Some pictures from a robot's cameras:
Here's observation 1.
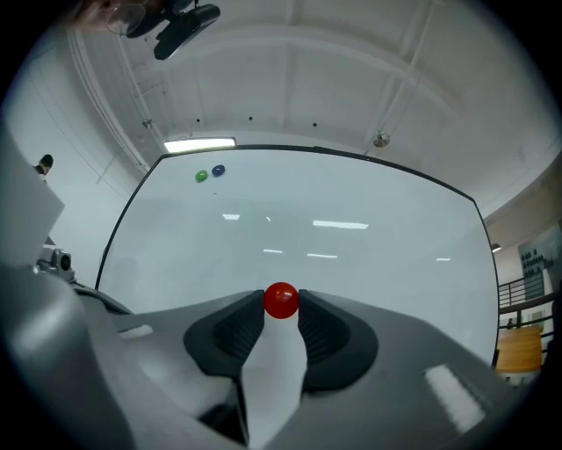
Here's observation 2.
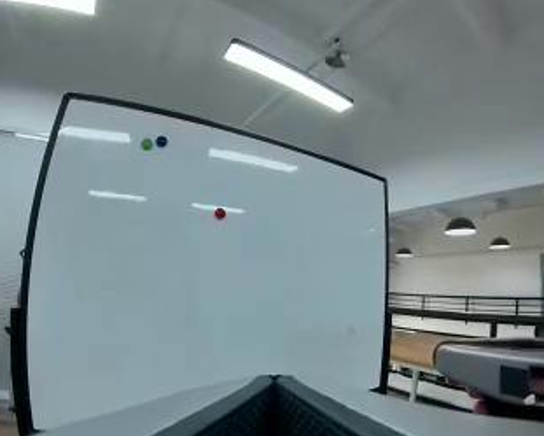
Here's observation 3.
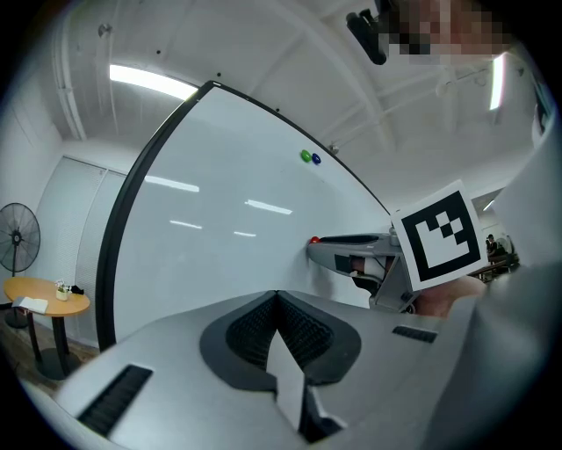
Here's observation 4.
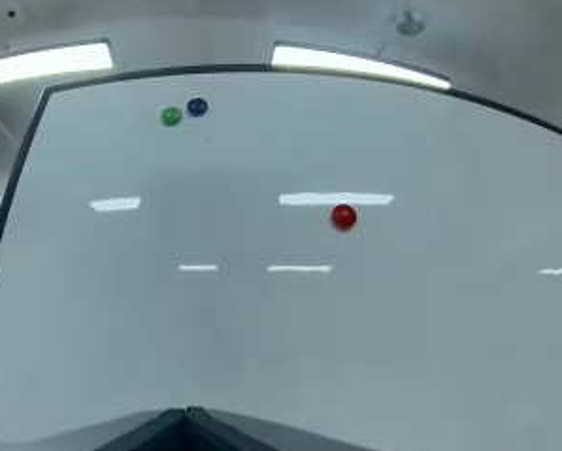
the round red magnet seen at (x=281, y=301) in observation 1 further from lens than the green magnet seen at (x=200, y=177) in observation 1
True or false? False.
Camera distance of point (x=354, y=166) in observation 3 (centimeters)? 256.3cm.
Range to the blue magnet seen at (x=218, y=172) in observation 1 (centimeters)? 25.2cm.
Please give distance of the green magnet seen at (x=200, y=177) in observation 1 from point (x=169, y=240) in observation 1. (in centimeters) 14.4cm.
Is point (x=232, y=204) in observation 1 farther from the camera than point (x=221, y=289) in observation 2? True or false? False.
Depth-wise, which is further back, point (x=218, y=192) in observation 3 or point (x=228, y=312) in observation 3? Point (x=218, y=192) in observation 3.
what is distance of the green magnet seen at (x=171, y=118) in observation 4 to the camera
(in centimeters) 38.2cm.
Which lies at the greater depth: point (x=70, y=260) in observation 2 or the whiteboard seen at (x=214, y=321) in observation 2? The whiteboard seen at (x=214, y=321) in observation 2.
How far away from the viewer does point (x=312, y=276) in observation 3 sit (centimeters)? 19.3cm.
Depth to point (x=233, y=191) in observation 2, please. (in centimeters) 75.6cm.
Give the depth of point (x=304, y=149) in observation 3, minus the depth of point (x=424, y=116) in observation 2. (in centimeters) -264.4cm.
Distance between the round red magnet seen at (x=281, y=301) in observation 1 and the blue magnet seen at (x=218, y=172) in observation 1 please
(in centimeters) 26.6cm.
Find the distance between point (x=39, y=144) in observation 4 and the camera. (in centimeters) 34.1cm.
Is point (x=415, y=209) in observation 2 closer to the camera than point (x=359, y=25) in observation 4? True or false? False.
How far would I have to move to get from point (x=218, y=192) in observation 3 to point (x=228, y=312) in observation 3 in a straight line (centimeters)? 12.4cm.
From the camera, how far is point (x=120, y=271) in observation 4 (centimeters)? 28.8cm.
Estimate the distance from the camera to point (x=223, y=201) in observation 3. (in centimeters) 14.4cm.
